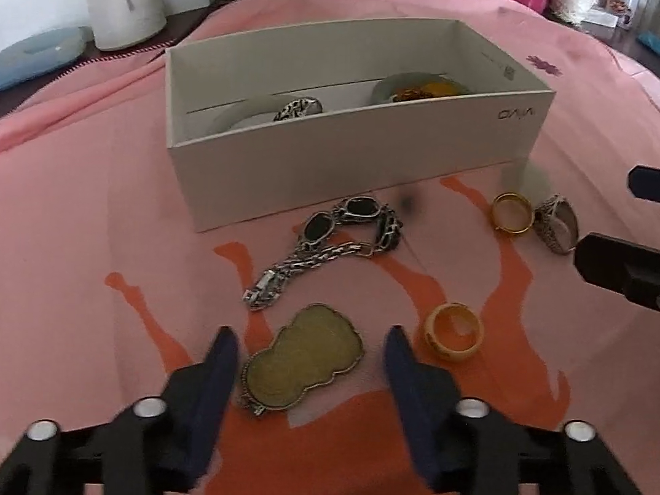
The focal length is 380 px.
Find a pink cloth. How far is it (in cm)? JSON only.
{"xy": [3, 315], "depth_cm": 13.0}
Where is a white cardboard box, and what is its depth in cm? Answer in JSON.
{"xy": [361, 155], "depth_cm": 15.1}
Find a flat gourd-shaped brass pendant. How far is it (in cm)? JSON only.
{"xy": [301, 358], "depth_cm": 12.4}
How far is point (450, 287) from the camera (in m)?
0.142
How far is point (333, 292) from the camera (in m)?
0.141
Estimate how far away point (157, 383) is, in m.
0.118
